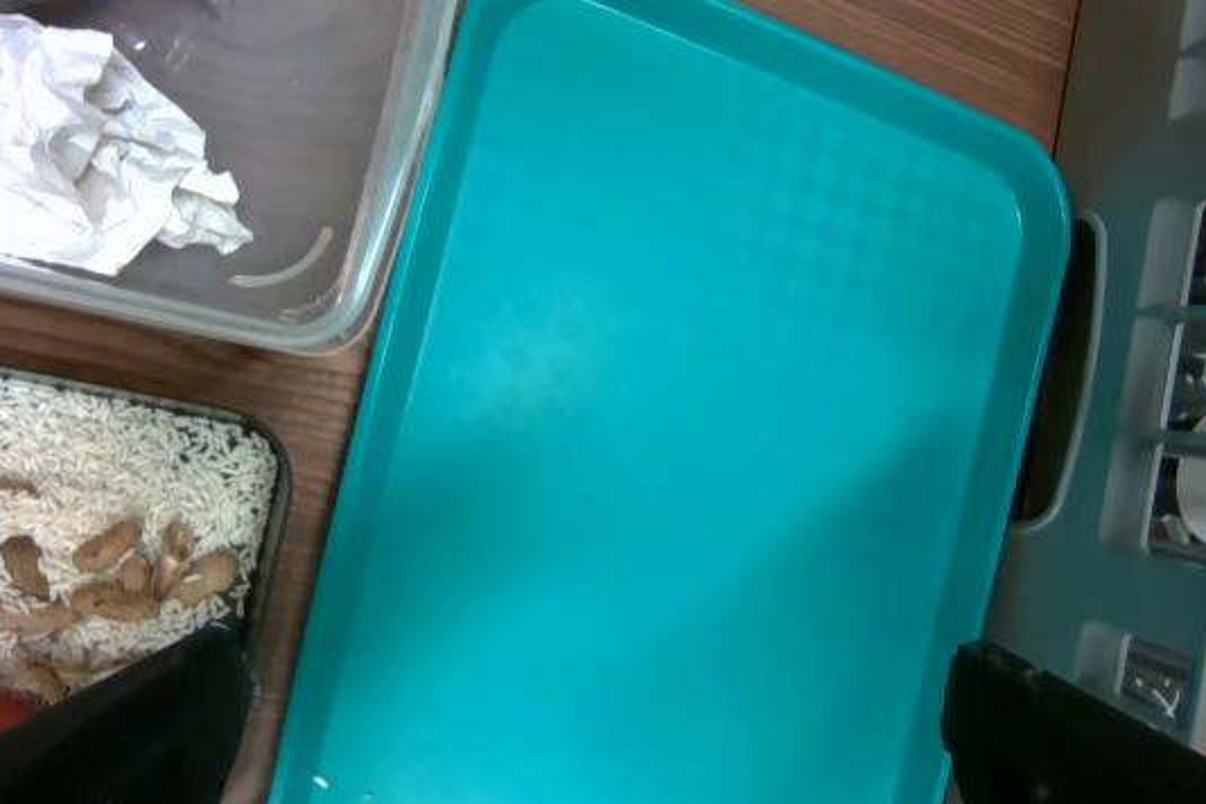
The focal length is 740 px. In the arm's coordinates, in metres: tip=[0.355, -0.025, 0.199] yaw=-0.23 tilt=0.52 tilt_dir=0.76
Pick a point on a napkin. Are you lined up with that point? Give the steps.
Napkin: at (46, 159)
Spot straight below the gripper: (442, 478)
Error right in the picture: about -0.118 m
Error up in the picture: about 0.101 m
Picture right, in the arm's axes = (cos(yaw), sin(yaw)) = (cos(-0.23), sin(-0.23)) = (0.974, -0.228)
Picture up, in the arm's axes = (-sin(yaw), cos(yaw)) = (0.228, 0.974)
Move = error right * picture right + error up * picture up = -0.118 * (0.974, -0.228) + 0.101 * (0.228, 0.974) = (-0.092, 0.125) m
New position = tip + move = (0.355, -0.025) + (-0.092, 0.125) = (0.263, 0.100) m
Distance to move = sqrt((-0.092)^2 + 0.125^2) = 0.155 m
Lined up (within 0.02 m)? 0.155 >= 0.02, so no
